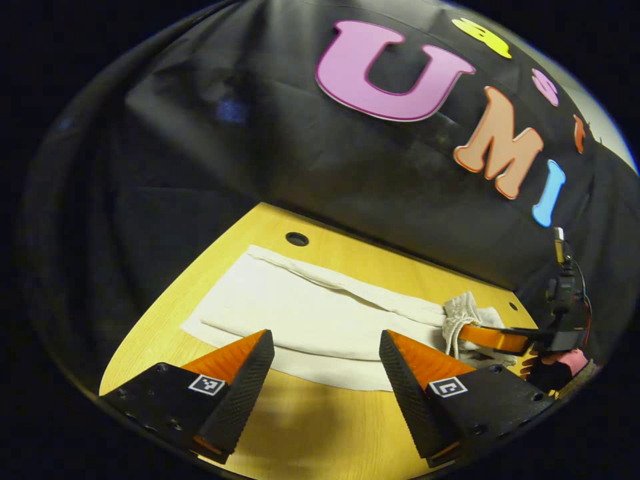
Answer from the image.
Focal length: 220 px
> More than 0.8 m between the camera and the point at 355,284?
No
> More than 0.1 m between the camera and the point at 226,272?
Yes
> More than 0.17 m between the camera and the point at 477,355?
Yes
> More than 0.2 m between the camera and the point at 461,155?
Yes
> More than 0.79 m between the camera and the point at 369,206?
No
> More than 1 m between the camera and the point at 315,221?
No
